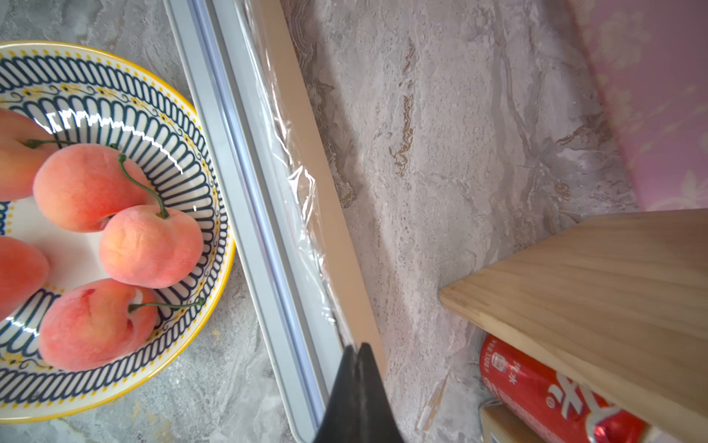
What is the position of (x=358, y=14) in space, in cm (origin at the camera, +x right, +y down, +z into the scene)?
(0.4, -17.3, 22.8)

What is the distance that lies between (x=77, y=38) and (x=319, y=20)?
183mm

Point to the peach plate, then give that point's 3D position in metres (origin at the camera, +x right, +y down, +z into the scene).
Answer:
(183,153), at (-0.127, -0.045, 0.185)

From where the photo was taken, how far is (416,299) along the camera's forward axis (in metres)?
0.22

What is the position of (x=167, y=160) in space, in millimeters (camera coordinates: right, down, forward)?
(-140, -40, 186)

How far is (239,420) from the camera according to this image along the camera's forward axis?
19.2cm

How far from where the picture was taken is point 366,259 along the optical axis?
0.712ft

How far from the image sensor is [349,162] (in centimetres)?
21.9

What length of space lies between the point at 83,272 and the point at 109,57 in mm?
137

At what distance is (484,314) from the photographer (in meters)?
0.17

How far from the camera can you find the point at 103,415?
6.94 inches

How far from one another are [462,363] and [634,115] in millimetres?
308

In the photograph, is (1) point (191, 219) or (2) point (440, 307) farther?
(2) point (440, 307)

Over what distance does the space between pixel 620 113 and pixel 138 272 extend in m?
0.46

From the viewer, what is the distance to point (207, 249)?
18.3cm

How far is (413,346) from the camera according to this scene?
0.22 m

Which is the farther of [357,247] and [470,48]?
[470,48]

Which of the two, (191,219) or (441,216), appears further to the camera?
(441,216)
